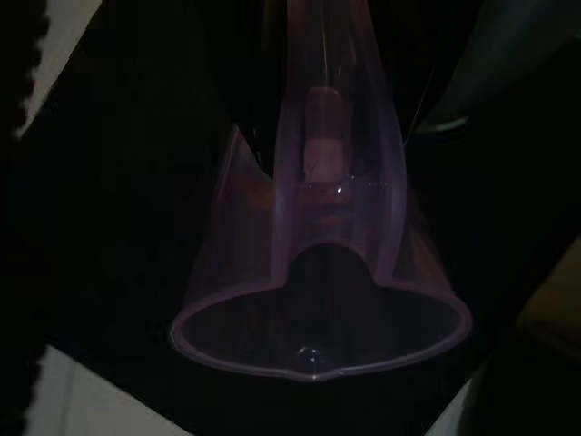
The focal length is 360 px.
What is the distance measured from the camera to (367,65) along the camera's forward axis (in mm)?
76

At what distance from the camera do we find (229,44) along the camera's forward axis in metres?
0.064

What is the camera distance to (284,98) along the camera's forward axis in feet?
0.239

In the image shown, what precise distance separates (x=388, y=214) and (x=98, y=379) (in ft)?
2.756

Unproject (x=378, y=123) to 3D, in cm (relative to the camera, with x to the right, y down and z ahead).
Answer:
(1.8, -2.1, 7.5)

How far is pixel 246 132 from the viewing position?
72mm

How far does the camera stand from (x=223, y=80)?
0.224ft

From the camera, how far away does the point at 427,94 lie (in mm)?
71

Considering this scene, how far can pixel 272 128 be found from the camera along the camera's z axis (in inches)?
2.84

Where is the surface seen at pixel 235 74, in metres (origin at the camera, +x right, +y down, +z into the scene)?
(-0.010, -0.028, 0.067)

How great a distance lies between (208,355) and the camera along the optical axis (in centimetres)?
12.2

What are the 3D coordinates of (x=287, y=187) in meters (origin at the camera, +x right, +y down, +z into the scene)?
(-0.001, -0.008, 0.079)

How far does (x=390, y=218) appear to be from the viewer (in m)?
0.079
